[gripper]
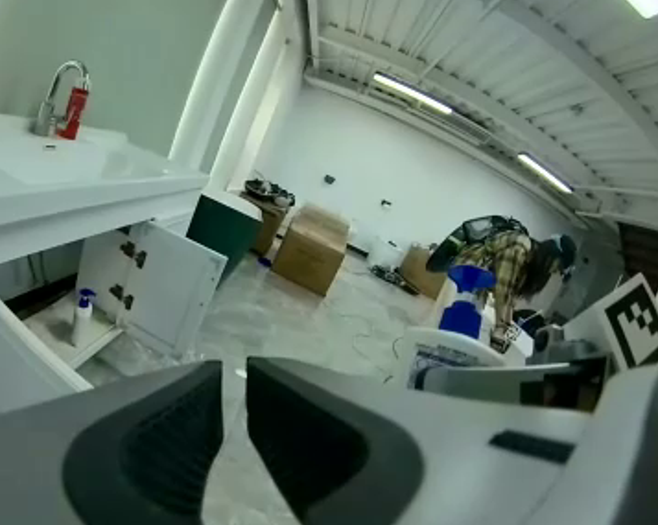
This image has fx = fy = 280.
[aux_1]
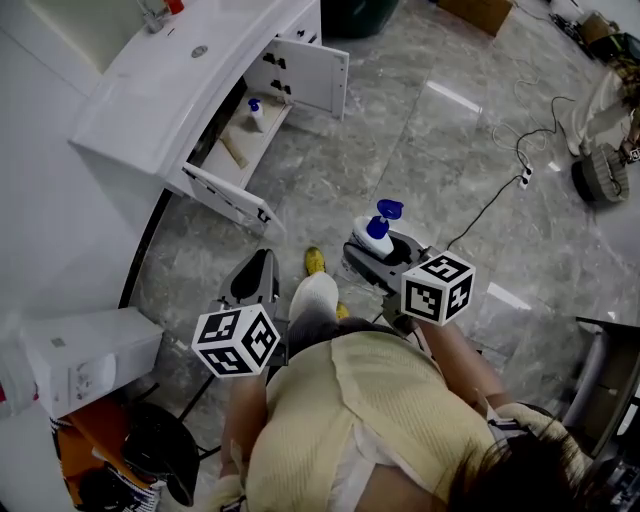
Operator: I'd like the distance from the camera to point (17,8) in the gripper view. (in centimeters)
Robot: 26
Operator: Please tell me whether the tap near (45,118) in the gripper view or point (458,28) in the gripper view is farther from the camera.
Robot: point (458,28) in the gripper view
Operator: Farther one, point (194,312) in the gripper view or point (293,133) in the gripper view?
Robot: point (293,133) in the gripper view
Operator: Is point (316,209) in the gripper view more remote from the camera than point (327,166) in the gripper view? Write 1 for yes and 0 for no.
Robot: 0
